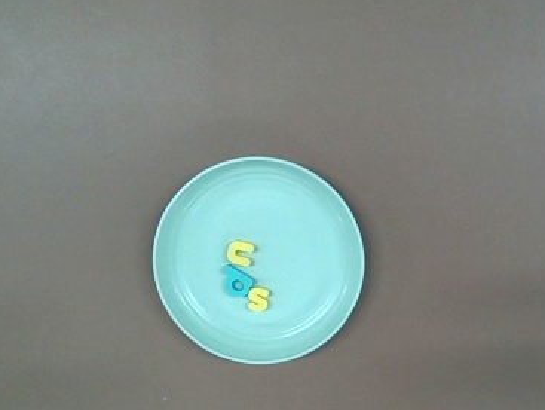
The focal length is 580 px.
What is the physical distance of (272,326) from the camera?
565 mm

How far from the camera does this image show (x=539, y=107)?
530 mm

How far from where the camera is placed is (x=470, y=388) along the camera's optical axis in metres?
0.56

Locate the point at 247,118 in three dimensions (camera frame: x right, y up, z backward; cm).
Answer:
(-2.2, 8.1, -55.6)

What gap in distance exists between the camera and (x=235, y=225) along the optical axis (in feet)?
1.83

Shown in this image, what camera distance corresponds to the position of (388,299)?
55.9cm

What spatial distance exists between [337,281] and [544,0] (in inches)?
12.71

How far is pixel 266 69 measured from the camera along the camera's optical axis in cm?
55.0

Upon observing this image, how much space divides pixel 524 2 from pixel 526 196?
179 mm

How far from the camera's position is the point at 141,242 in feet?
1.89

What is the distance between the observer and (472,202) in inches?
21.39

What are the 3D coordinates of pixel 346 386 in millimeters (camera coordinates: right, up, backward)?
(76, -186, -570)

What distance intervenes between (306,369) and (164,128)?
0.898 feet

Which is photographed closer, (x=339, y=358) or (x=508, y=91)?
(x=508, y=91)

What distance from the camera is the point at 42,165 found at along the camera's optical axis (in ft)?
1.89

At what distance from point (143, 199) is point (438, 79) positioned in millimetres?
303

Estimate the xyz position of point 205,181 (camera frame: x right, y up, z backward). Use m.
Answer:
(-0.061, 0.020, -0.547)

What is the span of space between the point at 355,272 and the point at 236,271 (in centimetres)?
11.4
